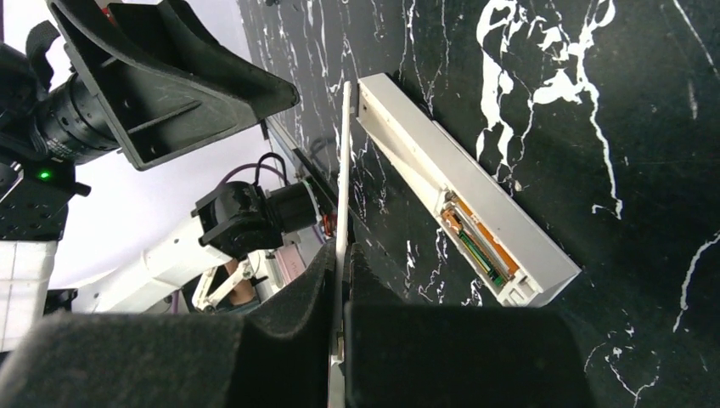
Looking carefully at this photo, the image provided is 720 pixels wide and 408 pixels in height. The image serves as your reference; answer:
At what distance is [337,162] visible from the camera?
0.385m

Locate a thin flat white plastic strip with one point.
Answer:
(342,187)

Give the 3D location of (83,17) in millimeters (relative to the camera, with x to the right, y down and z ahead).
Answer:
(-144, -99, 189)

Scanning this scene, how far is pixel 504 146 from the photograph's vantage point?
15.7 centimetres

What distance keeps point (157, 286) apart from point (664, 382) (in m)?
0.475

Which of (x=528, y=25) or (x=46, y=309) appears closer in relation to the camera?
(x=528, y=25)

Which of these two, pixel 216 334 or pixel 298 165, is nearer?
pixel 216 334

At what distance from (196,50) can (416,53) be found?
16.3cm

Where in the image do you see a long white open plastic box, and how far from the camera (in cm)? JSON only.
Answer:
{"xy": [475, 183], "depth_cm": 16.6}

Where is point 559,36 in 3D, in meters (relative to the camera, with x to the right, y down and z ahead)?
(0.065, -0.055, 0.118)

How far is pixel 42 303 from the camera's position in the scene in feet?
1.276

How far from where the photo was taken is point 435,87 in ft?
0.617

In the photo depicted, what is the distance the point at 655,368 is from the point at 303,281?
0.126m

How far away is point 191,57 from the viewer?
26.0 cm

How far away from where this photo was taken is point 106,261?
730 millimetres

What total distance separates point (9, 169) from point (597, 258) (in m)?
0.378

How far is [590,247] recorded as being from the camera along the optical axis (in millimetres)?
134

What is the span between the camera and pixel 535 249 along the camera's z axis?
14.4 cm

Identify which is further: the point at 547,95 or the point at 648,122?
the point at 547,95
